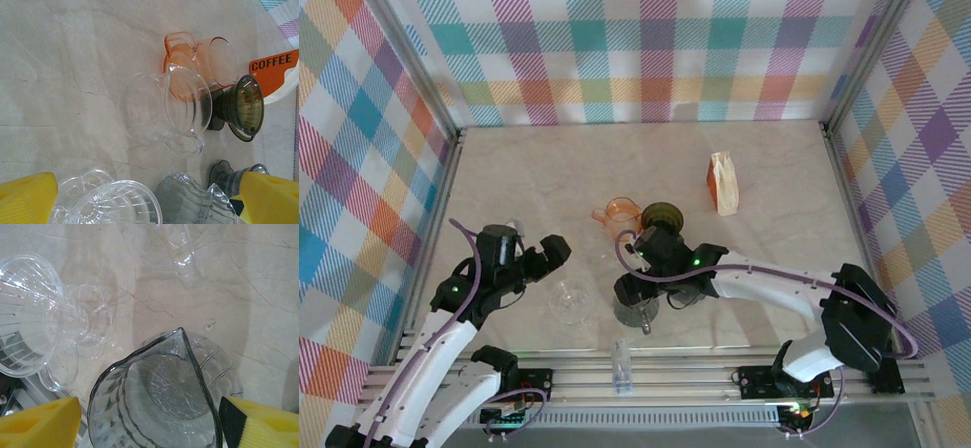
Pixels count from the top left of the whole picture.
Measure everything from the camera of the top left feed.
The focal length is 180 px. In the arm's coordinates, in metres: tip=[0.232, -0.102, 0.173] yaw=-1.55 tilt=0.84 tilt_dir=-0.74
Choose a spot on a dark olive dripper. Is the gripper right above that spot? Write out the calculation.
Dark olive dripper: pixel (245, 107)
Where the gripper would land: (67, 155)
Error right in the picture ≈ 0.312 m
Error up in the picture ≈ 0.075 m
Picture right, in the arm's axes = (cos(yaw), sin(yaw)) = (cos(-1.55), sin(-1.55)) = (0.021, -1.000)
Picture up, in the arm's axes = (-sin(yaw), cos(yaw)) = (1.000, 0.021)
Move = error right × picture right + error up × picture up = 0.312 × (0.021, -1.000) + 0.075 × (1.000, 0.021) = (0.082, -0.310) m
Goal = tip + move = (0.232, -0.102) + (0.082, -0.310) = (0.314, -0.412) m
Length of the move = √(0.082² + (-0.310)²) = 0.321 m
Lined up (within 0.02 m)? 0.321 ≥ 0.02, so no
